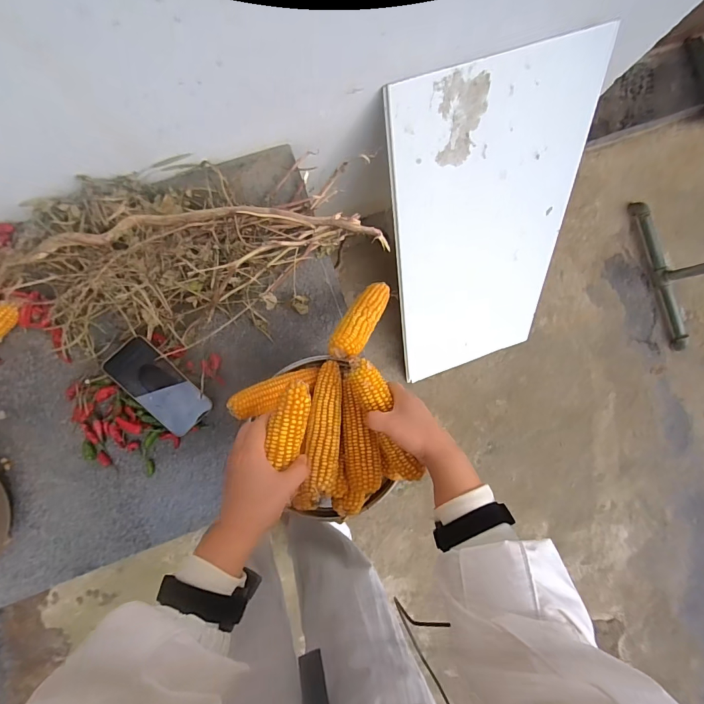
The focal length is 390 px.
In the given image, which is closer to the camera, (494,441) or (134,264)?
(134,264)

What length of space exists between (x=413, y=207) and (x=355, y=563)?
0.70 m

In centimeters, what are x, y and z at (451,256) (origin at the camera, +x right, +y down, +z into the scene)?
(22.1, -20.9, 86.3)

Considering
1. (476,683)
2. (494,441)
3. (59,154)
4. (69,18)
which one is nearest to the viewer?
(476,683)

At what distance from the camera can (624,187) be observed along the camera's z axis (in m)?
1.14

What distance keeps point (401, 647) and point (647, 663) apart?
1176 millimetres

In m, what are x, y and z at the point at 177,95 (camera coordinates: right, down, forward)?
(-0.208, -0.306, 0.476)

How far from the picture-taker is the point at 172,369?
0.60m

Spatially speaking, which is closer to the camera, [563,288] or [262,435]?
[262,435]

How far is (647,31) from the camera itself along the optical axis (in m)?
0.66

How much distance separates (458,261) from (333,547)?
2.214 ft

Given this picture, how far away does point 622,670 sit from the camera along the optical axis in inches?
9.94

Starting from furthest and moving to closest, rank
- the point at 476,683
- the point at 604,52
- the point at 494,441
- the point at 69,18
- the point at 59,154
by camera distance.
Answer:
the point at 494,441 > the point at 604,52 > the point at 59,154 > the point at 69,18 > the point at 476,683

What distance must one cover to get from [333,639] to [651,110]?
4.752 feet

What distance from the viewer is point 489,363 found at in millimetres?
1162

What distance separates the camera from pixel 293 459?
1.386ft

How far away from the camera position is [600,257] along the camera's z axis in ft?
3.79

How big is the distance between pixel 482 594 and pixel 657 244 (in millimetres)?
1257

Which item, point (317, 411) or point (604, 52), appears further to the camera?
point (604, 52)

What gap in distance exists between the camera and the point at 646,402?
116.4 cm

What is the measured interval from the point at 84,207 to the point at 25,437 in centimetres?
36.2

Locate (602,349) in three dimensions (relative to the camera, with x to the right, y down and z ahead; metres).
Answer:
(0.761, -0.008, 1.168)

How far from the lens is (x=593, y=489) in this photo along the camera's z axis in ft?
3.84
